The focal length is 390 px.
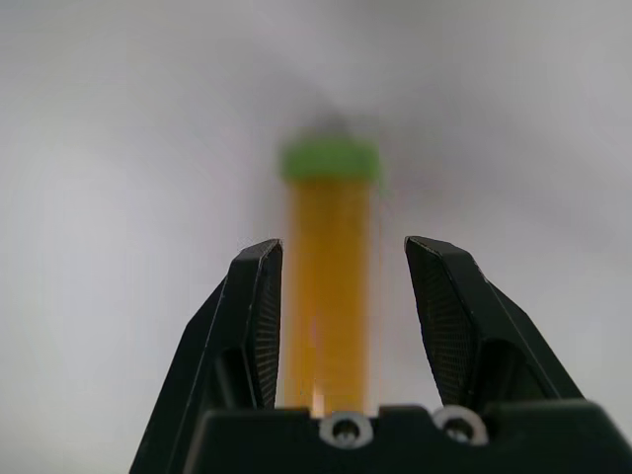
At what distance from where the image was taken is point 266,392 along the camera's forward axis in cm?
7.1

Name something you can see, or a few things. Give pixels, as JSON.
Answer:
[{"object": "tube", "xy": [330, 217]}]

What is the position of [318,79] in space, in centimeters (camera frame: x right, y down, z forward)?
(0.2, -5.9, 14.6)

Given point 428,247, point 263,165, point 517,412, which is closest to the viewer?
point 517,412

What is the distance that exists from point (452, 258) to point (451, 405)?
0.092ft

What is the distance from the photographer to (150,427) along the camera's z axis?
5.7 centimetres

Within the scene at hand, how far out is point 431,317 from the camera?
85 mm

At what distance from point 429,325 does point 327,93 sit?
0.10 metres

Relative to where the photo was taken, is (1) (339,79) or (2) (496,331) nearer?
(2) (496,331)

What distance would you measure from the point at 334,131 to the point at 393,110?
0.02 meters

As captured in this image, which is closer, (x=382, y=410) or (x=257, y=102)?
(x=382, y=410)

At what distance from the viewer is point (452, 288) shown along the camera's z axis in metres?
0.07

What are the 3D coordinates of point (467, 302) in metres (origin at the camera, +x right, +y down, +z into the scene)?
(0.027, 0.012, 0.069)

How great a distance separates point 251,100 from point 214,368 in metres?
0.11

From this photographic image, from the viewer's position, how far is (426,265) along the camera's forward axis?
0.09m

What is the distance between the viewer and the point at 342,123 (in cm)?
14.4

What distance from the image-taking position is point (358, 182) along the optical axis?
13.9cm

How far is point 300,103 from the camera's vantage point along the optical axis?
0.476 ft
